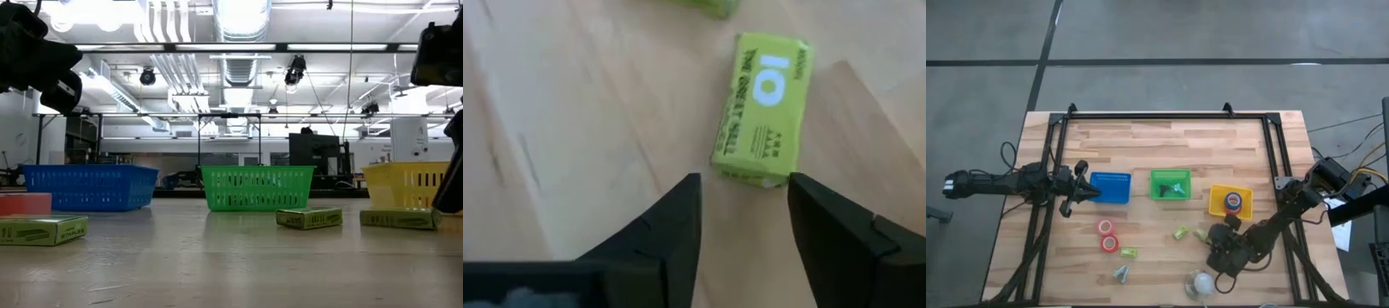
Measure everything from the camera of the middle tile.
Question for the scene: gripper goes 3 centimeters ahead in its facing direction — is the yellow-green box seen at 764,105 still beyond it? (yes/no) no
